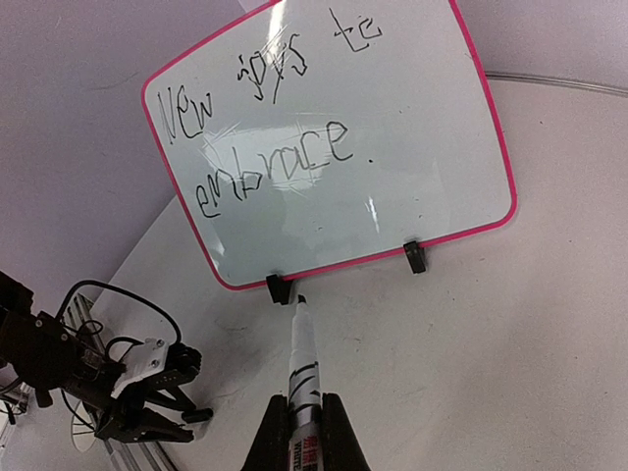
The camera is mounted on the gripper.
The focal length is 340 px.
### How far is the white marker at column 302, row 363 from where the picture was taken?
10.5 cm

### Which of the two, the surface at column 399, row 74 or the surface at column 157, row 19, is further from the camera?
the surface at column 157, row 19

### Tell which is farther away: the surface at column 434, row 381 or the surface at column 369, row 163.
the surface at column 369, row 163

